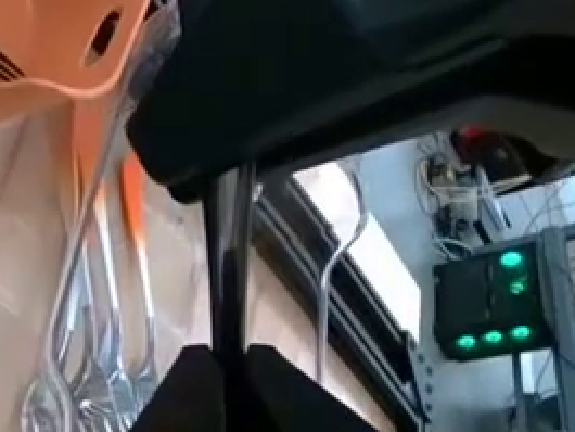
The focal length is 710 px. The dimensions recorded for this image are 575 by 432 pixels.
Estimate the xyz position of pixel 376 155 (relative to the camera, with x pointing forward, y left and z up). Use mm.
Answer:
(3440, -391, 276)

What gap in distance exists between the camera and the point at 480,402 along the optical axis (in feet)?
12.054

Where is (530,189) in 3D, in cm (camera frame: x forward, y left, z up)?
(428.6, -132.4, 13.3)

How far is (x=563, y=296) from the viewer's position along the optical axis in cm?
343.0

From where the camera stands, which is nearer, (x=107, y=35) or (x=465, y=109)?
(x=465, y=109)

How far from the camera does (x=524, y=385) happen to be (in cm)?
356.3

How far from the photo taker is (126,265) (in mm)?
376

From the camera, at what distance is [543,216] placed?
4.184 m

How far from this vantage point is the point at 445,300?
355.3cm

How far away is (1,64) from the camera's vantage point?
1.089ft

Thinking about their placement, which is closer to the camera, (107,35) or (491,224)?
(107,35)

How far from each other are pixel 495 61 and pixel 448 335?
3.414 meters

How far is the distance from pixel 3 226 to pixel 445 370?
10.802 ft

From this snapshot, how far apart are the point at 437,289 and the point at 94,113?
3.363 m

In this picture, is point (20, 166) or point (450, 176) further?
point (450, 176)

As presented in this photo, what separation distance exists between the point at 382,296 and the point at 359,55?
59.0 cm

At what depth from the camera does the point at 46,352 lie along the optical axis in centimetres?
30.8

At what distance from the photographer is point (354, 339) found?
569 mm

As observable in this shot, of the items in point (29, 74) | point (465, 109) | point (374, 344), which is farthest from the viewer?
point (374, 344)

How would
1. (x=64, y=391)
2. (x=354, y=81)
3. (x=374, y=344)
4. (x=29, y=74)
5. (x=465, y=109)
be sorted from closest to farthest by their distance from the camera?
(x=354, y=81), (x=465, y=109), (x=64, y=391), (x=29, y=74), (x=374, y=344)

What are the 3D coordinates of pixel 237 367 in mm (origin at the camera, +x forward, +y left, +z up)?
(95, 7, -21)

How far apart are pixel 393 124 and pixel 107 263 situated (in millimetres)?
267
